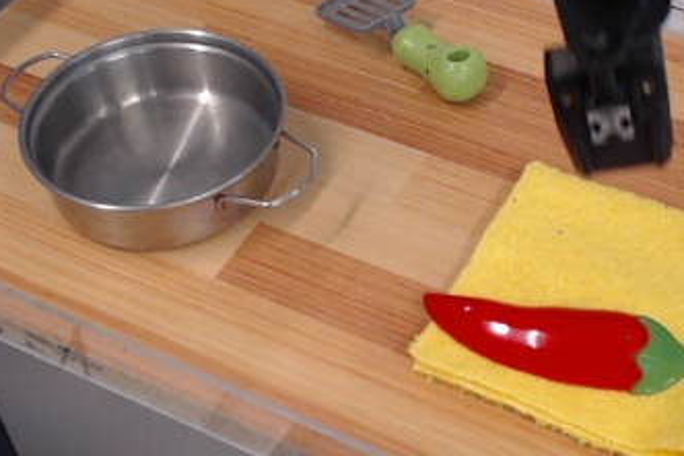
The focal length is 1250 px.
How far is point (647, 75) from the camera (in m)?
0.303
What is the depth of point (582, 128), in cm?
31.9
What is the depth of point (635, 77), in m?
0.304
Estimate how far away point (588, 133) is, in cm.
33.2
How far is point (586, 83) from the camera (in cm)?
30.6
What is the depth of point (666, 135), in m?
0.323
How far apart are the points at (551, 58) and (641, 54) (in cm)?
2.3
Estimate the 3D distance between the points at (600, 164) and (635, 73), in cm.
4.6
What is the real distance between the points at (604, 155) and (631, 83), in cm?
3.9
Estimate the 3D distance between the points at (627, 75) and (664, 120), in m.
0.020
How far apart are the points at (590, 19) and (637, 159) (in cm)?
6.1
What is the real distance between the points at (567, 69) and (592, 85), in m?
0.007
